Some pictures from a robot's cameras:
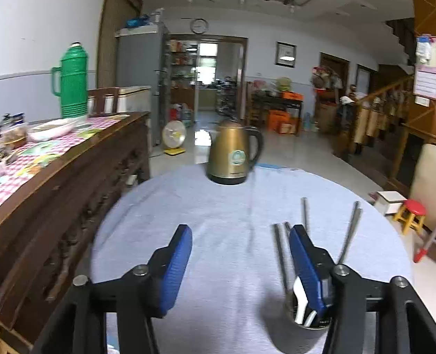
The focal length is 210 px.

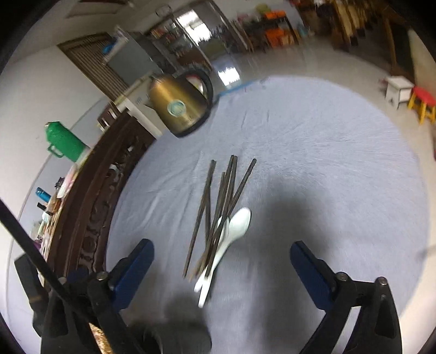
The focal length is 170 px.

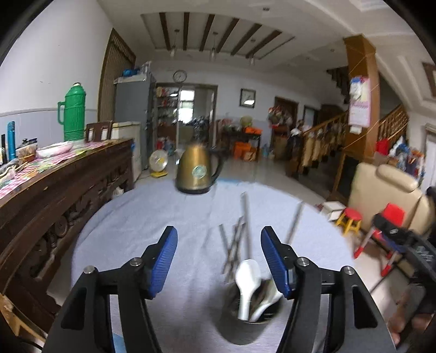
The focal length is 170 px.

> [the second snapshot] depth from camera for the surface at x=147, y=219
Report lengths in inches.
The surface at x=147, y=219 sits about 15.6 inches away.
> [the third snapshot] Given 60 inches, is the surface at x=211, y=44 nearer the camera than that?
No.
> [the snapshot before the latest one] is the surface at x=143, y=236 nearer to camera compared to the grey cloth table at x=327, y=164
No.
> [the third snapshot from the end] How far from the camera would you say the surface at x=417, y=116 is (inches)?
It's about 55.3 inches away.
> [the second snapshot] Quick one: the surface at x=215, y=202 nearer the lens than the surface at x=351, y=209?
No.
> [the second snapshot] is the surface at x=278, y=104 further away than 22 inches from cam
No.
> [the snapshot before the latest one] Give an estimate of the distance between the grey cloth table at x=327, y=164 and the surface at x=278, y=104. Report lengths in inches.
Looks like 8.9 inches.
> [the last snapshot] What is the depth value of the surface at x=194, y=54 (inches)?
Looks like 128.0 inches.
